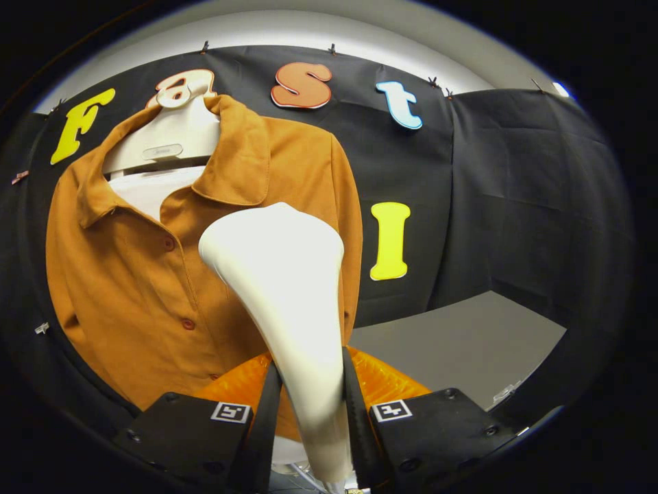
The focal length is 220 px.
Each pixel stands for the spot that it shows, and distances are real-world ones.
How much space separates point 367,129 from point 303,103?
24.5 cm

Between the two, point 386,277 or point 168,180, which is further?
point 386,277

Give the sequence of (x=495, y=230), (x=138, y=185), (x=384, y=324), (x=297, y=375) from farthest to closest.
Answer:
(x=495, y=230) > (x=384, y=324) > (x=138, y=185) > (x=297, y=375)

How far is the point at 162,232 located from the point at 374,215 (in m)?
0.696

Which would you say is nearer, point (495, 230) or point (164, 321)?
point (164, 321)

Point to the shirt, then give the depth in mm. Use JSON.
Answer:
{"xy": [142, 287], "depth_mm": 168}

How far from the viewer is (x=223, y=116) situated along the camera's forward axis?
17.5cm

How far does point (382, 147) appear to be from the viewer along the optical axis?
731 mm

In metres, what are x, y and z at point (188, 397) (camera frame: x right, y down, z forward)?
(-0.052, 0.066, 0.054)

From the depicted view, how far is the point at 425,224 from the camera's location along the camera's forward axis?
90.0cm

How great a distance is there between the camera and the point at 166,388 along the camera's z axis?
0.599 ft

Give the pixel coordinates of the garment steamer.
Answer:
[286, 287]

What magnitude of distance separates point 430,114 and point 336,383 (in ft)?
3.793

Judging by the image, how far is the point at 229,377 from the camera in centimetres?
8.7

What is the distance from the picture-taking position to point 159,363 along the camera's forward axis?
0.180m

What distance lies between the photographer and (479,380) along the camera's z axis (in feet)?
0.803

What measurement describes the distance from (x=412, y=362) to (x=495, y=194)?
923 millimetres

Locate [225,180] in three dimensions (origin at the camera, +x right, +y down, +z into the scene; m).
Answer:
(-0.092, -0.070, 0.179)

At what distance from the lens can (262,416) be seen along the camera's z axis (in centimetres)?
5.8

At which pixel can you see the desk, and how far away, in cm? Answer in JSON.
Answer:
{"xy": [458, 343], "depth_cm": 34.8}
